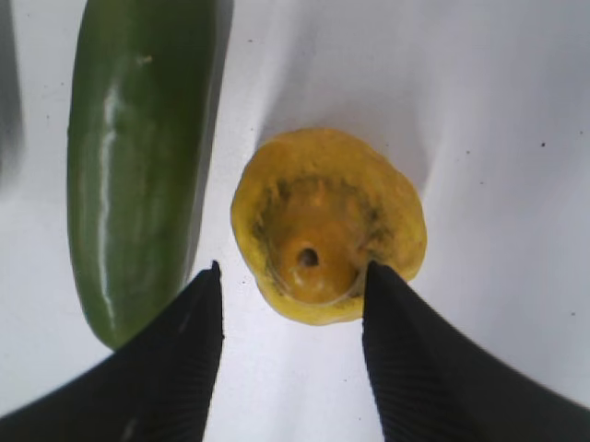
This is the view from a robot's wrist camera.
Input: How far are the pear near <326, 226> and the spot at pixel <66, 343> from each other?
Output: 7.7 in
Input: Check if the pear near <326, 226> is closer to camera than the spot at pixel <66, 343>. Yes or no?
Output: yes
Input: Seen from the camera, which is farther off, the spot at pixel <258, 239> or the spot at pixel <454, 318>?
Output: the spot at pixel <454, 318>
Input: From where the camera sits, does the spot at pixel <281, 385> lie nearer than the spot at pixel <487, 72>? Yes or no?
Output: no
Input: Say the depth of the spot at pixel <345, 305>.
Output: 5.5 in
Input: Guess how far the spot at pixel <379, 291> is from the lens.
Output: 4.1 in
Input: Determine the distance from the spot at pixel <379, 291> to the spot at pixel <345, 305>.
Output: 1.5 in
